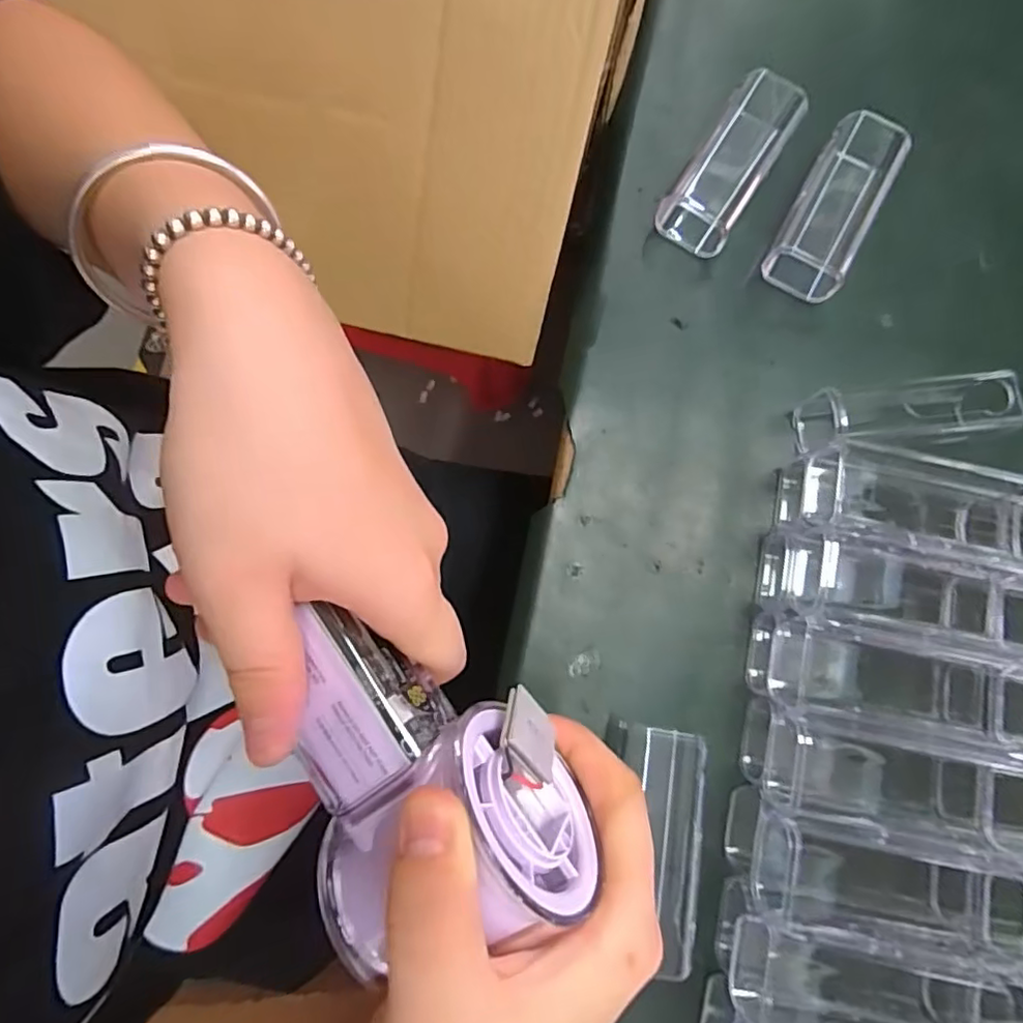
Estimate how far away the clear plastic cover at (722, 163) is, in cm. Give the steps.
Edge pixels: (781, 75), (677, 246)
Actual span ≈ 11.2 cm
Apparent span = sqrt((781 - 677)^2 + (246 - 75)^2) = 200 px
Focal length ≈ 620 px
Distance from the camera = focal length * actual span / apparent span = 620 * 11.2 / 200 = 34.7 cm
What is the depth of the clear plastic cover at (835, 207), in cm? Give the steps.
Edge pixels: (879, 114), (789, 295)
Actual span ≈ 11.2 cm
Apparent span = sqrt((879 - 789)^2 + (295 - 114)^2) = 202 px
Distance from the camera = focal length * actual span / apparent span = 620 * 11.2 / 202 = 34.4 cm
